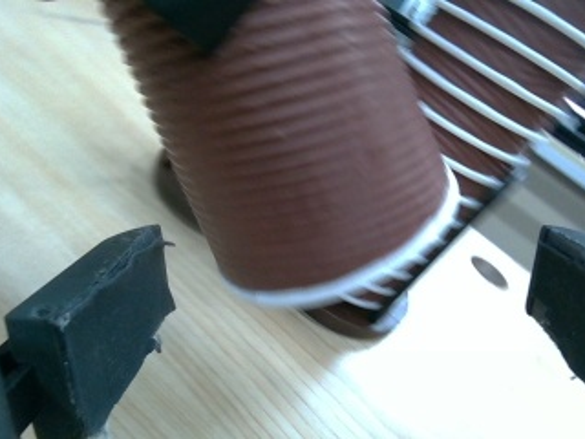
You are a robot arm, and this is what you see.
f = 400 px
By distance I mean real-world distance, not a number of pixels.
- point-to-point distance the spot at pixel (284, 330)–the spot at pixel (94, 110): 21.5 centimeters
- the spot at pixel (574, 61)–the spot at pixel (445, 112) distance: 5.5 centimeters
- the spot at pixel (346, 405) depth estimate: 20.3 centimeters
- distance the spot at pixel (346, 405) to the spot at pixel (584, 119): 181.6 centimeters
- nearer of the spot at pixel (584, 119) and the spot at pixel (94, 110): The spot at pixel (94, 110)
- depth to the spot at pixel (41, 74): 30.5 centimeters
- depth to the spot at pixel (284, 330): 22.3 centimeters
